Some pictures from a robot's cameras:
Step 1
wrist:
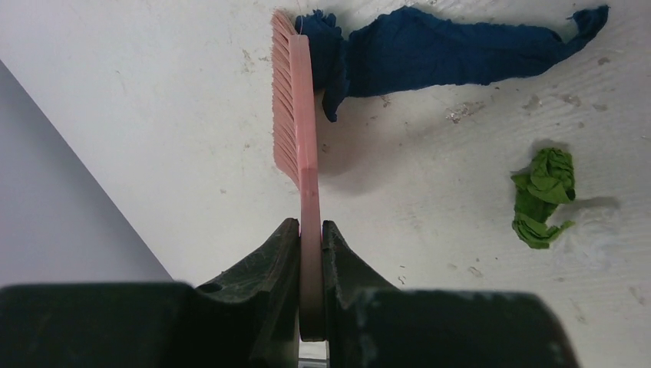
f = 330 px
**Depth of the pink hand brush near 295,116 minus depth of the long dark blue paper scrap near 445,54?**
-0.031 metres

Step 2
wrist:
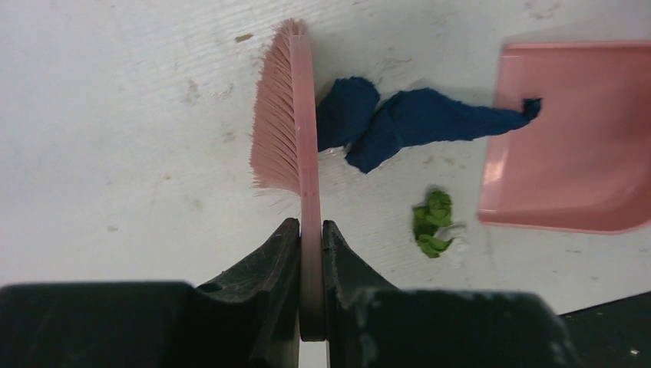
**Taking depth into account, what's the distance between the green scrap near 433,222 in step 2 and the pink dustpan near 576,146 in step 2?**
0.126 metres

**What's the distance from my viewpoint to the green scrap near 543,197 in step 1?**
0.178 metres

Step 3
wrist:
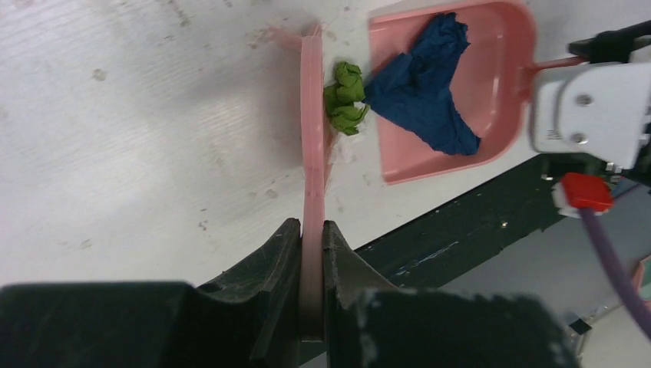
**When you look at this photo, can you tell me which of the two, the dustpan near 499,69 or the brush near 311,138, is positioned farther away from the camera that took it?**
the dustpan

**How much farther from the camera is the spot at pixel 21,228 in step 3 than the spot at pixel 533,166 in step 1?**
0.043 metres

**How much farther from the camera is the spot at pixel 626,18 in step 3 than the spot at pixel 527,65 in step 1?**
0.170 metres

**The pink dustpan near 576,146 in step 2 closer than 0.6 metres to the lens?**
yes

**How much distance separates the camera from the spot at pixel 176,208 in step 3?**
0.259 metres

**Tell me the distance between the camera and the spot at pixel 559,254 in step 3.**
0.529 metres

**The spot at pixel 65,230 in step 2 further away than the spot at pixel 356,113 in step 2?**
yes

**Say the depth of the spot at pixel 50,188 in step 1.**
0.451 metres

